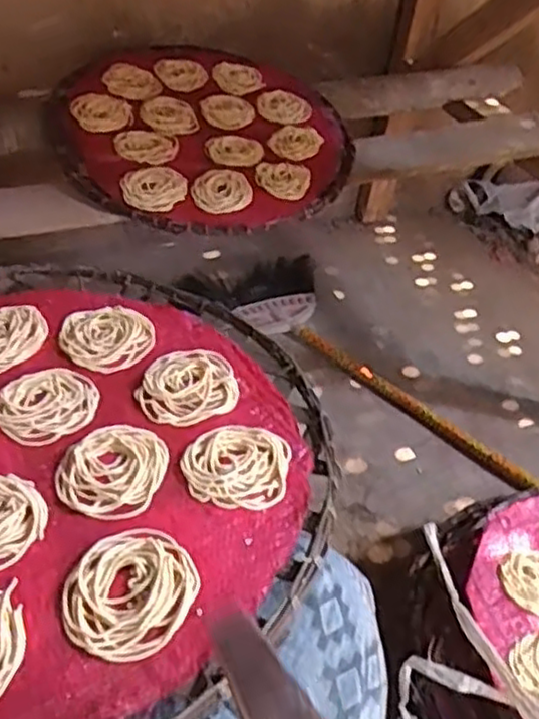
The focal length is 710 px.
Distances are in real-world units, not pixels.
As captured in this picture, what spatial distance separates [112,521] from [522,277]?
3.925 ft

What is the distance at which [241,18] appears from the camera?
122.7 centimetres

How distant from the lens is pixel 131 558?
409 mm

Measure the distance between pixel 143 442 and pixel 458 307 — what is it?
0.981 metres

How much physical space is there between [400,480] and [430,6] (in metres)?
0.829

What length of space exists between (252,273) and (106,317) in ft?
2.706

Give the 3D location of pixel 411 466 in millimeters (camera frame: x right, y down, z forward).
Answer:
(201, 152, 1018)

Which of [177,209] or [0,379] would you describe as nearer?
[0,379]

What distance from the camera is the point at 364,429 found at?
1.076 metres

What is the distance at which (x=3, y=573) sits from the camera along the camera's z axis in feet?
1.322

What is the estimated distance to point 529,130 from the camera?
105.0 cm

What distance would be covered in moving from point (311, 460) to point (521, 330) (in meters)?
0.924

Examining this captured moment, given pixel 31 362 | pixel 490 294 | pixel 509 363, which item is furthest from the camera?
pixel 490 294

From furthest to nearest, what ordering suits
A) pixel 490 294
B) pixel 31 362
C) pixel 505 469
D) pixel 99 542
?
pixel 490 294, pixel 505 469, pixel 31 362, pixel 99 542

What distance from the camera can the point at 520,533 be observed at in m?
0.750

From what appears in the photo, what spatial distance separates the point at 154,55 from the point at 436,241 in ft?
2.489

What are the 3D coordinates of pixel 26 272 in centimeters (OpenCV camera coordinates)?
(-21.5, -7.7, 62.2)

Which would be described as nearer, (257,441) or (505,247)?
(257,441)

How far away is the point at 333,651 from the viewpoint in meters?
0.450

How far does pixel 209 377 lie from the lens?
0.535m

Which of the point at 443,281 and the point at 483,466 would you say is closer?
the point at 483,466

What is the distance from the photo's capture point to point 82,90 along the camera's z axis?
0.926 m

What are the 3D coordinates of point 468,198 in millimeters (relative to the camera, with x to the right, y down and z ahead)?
(448, -363, 1610)
